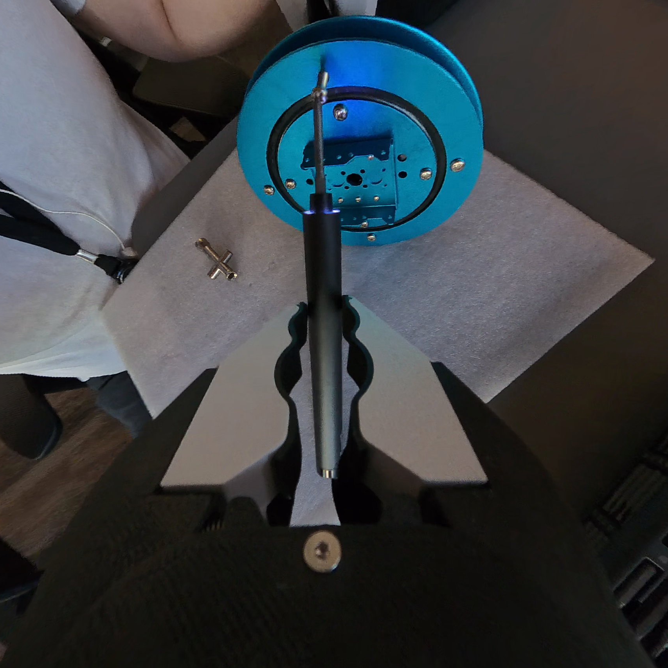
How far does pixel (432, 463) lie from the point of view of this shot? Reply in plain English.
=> The distance from the camera to pixel (432, 463) is 6.8 cm.
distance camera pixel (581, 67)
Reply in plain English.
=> Pixel (581, 67) has a depth from the camera of 19.5 cm.
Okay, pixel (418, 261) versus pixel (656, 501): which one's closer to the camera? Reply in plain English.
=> Comparing how far pixel (418, 261) and pixel (656, 501) are from the camera, the nearer is pixel (656, 501).
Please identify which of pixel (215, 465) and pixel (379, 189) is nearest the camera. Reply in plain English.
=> Between pixel (215, 465) and pixel (379, 189), the lens is nearest to pixel (215, 465).
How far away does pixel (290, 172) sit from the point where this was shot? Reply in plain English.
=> The scene depth at pixel (290, 172) is 16.5 cm.
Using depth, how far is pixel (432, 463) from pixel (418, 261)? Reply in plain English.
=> Pixel (432, 463) and pixel (418, 261) are 16.1 cm apart.
